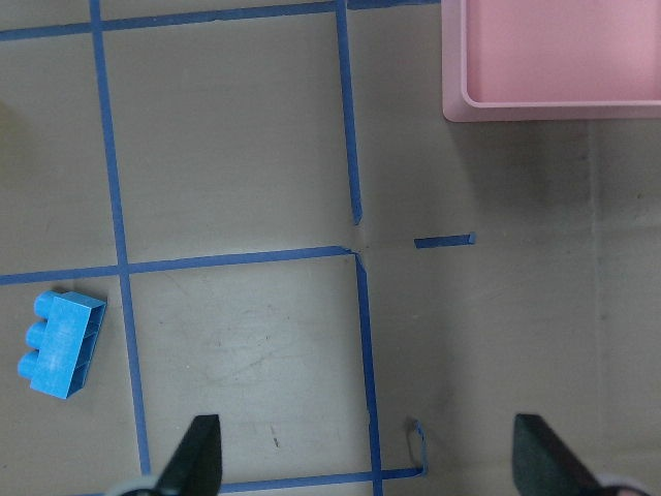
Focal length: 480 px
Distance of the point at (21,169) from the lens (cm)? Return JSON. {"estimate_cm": 47.7}
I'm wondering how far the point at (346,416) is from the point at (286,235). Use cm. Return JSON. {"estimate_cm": 19.8}
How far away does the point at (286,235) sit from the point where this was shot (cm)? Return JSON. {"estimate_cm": 48.3}
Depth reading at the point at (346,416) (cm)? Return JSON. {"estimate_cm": 49.5}
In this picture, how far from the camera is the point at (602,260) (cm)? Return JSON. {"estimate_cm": 48.7}
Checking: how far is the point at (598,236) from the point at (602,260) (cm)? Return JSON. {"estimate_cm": 2.6}
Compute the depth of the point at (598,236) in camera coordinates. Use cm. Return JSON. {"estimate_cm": 48.5}
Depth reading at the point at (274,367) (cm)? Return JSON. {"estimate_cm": 49.2}
